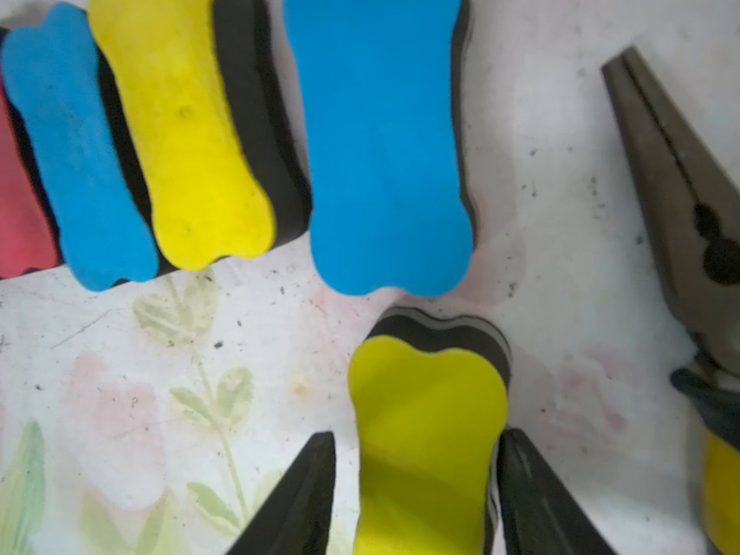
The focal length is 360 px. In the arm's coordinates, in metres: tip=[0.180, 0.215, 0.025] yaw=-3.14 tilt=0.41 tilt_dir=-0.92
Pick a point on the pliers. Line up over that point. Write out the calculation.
Pliers: at (729, 278)
Spot straight below the gripper: (414, 450)
Error right in the picture ≈ 0.066 m
Error up in the picture ≈ 0.046 m
Picture right, in the arm's axes = (cos(yaw), sin(yaw)) = (cos(-3.14), sin(-3.14)) = (-1.000, -0.002)
Picture up, in the arm's axes = (-sin(yaw), cos(yaw)) = (0.002, -1.000)
Move = error right · picture right + error up · picture up = 0.066 · (-1.000, -0.002) + 0.046 · (0.002, -1.000) = (-0.066, -0.046) m
Goal = tip + move = (0.180, 0.215) + (-0.066, -0.046) = (0.114, 0.169) m
Distance to move = √((-0.066)² + (-0.046)²) = 0.080 m
Lined up to begin with (within 0.02 m)? 0.080 ≥ 0.02, so no
